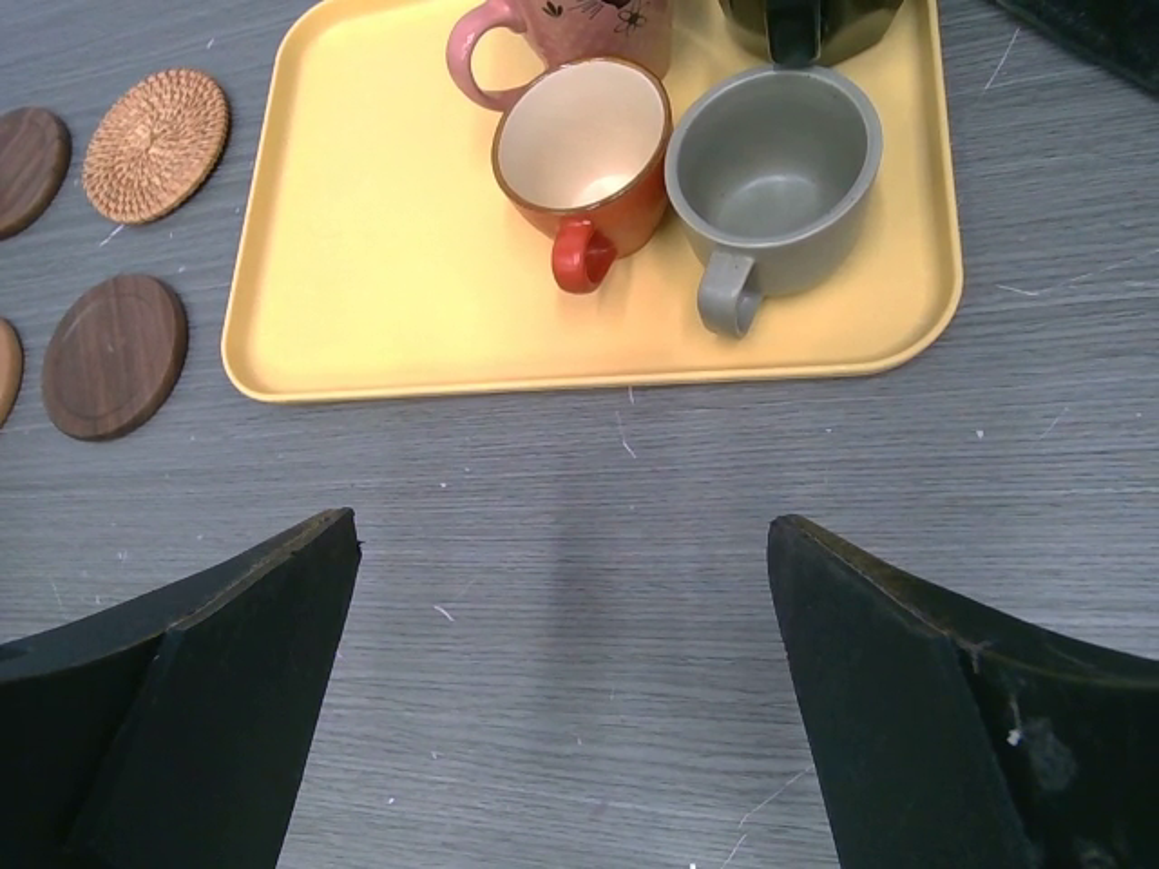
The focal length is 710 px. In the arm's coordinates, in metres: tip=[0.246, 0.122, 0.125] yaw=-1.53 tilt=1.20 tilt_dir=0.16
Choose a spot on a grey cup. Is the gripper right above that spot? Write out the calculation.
Grey cup: pixel (774, 154)
Going straight down, the gripper lands at: (663, 586)
Offset right in the image ≈ 0.053 m
Offset up in the image ≈ 0.151 m
Image right, in the arm's axes = (cos(yaw), sin(yaw)) = (cos(-1.53), sin(-1.53)) = (0.041, -0.999)
Image up, in the arm's axes = (-sin(yaw), cos(yaw)) = (0.999, 0.041)
Move = offset right × image right + offset up × image up = 0.053 × (0.041, -0.999) + 0.151 × (0.999, 0.041) = (0.153, -0.047) m
Goal = tip + move = (0.246, 0.122) + (0.153, -0.047) = (0.399, 0.075) m
Distance to move = √(0.153² + (-0.047)²) = 0.160 m
Lined up (within 0.02 m)? 0.160 ≥ 0.02, so no
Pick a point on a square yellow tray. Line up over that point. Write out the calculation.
Square yellow tray: pixel (392, 276)
Going straight down, the gripper lands at: (663, 586)
Offset right in the image ≈ -0.116 m
Offset up in the image ≈ 0.143 m
Image right, in the arm's axes = (cos(yaw), sin(yaw)) = (cos(-1.53), sin(-1.53)) = (0.041, -0.999)
Image up, in the arm's axes = (-sin(yaw), cos(yaw)) = (0.999, 0.041)
Move = offset right × image right + offset up × image up = -0.116 × (0.041, -0.999) + 0.143 × (0.999, 0.041) = (0.138, 0.122) m
Goal = tip + move = (0.246, 0.122) + (0.138, 0.122) = (0.384, 0.244) m
Distance to move = √(0.138² + 0.122²) = 0.184 m
Lined up already (within 0.02 m)? 0.184 ≥ 0.02, so no
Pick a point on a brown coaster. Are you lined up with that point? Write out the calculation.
Brown coaster: pixel (158, 143)
Going straight down, the gripper lands at: (663, 586)
Offset right in the image ≈ -0.267 m
Offset up in the image ≈ 0.250 m
Image right, in the arm's axes = (cos(yaw), sin(yaw)) = (cos(-1.53), sin(-1.53)) = (0.041, -0.999)
Image up, in the arm's axes = (-sin(yaw), cos(yaw)) = (0.999, 0.041)
Move = offset right × image right + offset up × image up = -0.267 × (0.041, -0.999) + 0.250 × (0.999, 0.041) = (0.239, 0.277) m
Goal = tip + move = (0.246, 0.122) + (0.239, 0.277) = (0.485, 0.399) m
Distance to move = √(0.239² + 0.277²) = 0.366 m
Lined up (within 0.02 m)? 0.366 ≥ 0.02, so no
